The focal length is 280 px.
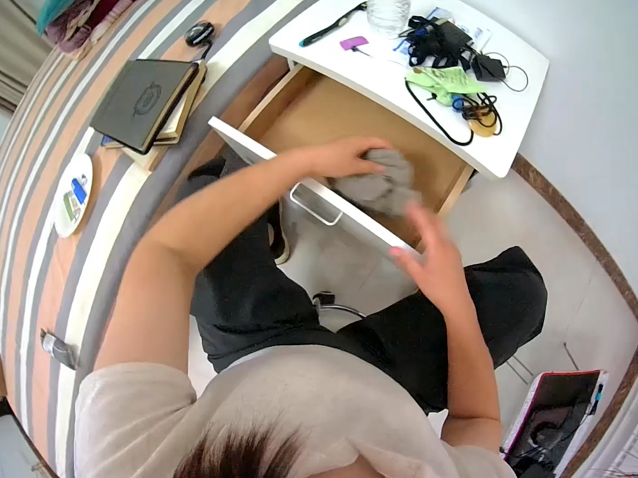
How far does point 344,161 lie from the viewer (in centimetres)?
35.5

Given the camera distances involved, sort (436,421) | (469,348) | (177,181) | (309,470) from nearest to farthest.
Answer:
(309,470) → (469,348) → (436,421) → (177,181)

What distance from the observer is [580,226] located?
687 millimetres

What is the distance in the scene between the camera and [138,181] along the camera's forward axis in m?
0.459

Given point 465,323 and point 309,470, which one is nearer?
point 309,470

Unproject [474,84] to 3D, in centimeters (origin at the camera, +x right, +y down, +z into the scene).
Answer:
(25.2, -25.7, 35.3)

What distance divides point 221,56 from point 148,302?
49.7 cm

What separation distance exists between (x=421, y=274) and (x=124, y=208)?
552 millimetres

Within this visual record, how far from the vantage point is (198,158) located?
0.505 m

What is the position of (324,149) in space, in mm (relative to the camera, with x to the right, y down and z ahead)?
(7, -114, 342)

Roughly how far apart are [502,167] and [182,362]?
49.9 cm

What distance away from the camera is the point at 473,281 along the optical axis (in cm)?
38.6

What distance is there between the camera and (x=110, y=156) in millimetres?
483

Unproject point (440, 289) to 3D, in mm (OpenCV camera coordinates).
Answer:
(153, 64, 324)

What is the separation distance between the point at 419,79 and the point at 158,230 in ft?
1.363

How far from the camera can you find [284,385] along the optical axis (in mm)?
226

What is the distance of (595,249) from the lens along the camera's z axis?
0.693 meters

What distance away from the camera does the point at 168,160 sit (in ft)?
1.519

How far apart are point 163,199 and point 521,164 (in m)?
1.060

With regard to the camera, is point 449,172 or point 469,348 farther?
point 449,172

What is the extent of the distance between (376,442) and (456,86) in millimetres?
468

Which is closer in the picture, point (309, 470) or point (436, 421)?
point (309, 470)

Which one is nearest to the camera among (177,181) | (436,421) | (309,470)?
(309,470)
